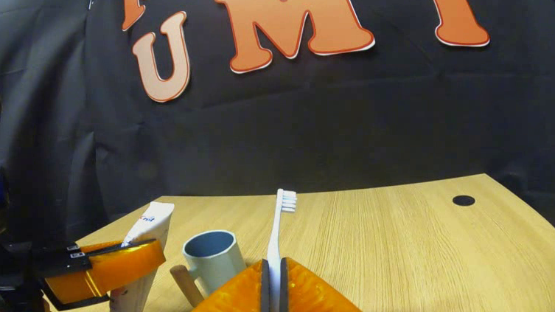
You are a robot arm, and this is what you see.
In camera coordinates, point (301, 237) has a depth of 41.4cm.
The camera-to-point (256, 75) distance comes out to 56.6cm.
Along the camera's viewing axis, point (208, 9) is 53.5cm out.
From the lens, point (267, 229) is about 46.7cm away.
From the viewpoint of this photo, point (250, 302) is 8.9cm away.
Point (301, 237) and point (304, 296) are 33.5cm apart.
